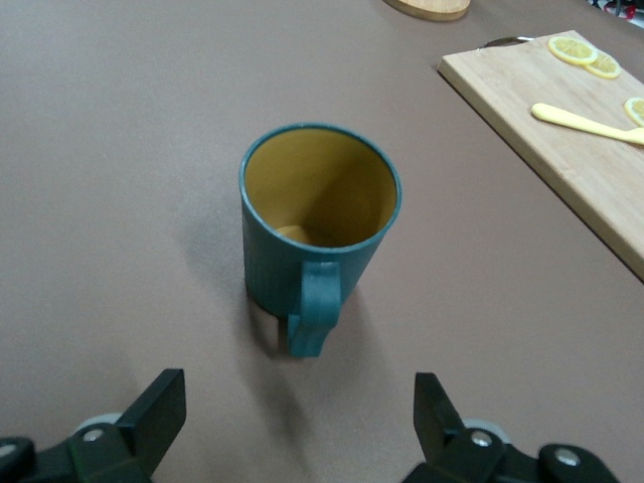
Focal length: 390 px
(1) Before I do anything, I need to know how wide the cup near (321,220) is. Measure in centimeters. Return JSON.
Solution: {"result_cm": 7.1}
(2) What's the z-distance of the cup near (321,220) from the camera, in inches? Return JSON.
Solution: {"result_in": 11.1}
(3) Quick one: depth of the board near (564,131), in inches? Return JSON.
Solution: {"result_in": 15.4}
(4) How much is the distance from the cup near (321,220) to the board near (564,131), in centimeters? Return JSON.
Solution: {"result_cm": 28.5}
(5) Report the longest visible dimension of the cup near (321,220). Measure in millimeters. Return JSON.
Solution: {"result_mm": 119}
